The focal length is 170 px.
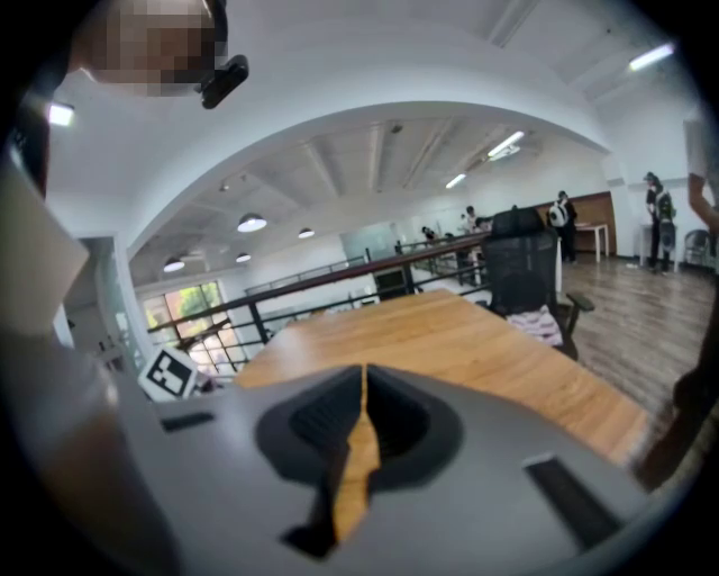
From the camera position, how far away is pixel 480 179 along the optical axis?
14.324 ft

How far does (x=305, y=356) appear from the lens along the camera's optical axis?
57.4 cm

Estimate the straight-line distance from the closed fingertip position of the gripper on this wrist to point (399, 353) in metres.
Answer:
0.41

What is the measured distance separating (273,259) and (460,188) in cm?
721.3

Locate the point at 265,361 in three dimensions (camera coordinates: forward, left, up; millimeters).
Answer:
(583, 396, -318)

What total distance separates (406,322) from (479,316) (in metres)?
0.28

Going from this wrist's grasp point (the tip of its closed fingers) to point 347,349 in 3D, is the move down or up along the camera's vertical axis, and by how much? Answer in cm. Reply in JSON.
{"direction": "down", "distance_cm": 18.1}

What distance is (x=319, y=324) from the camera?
852 mm

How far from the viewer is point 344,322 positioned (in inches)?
31.72

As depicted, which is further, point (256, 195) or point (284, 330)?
point (256, 195)

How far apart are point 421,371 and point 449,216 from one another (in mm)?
6308

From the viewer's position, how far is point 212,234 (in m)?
4.40

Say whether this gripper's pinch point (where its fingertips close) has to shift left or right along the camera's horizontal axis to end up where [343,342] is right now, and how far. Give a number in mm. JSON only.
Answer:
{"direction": "left", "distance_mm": 74}

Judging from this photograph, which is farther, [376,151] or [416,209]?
[416,209]

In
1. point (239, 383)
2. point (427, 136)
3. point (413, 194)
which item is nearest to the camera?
point (239, 383)

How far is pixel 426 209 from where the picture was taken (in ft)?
18.32

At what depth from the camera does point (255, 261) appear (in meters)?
5.77

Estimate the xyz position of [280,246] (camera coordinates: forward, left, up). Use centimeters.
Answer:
(584.2, 314.1, 131.2)

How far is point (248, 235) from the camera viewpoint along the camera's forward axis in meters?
5.56

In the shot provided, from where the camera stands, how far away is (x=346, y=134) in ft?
9.44

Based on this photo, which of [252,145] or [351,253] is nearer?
[252,145]

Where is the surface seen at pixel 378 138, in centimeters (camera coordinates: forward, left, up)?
(301.7, -28.9, 310.7)

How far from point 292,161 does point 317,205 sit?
8.197 feet

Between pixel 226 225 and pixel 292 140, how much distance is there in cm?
550.4

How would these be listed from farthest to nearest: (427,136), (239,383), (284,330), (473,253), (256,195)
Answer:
1. (256,195)
2. (427,136)
3. (473,253)
4. (284,330)
5. (239,383)

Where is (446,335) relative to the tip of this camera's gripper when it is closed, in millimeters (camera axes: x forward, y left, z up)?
(383, -265, -116)

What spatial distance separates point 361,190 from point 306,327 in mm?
6150
